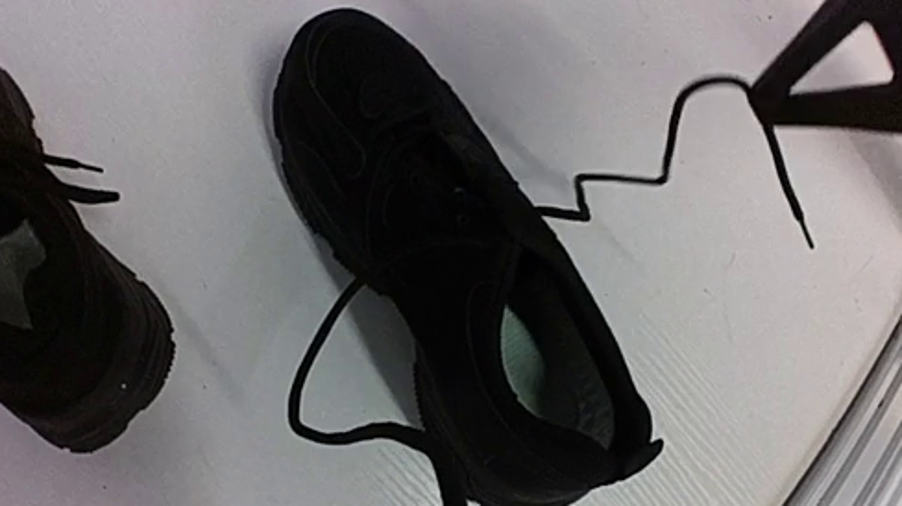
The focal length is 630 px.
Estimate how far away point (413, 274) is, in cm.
26.6
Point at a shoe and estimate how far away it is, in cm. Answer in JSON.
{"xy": [392, 172], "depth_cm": 26.8}
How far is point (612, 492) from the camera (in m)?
0.342
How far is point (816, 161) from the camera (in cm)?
44.8
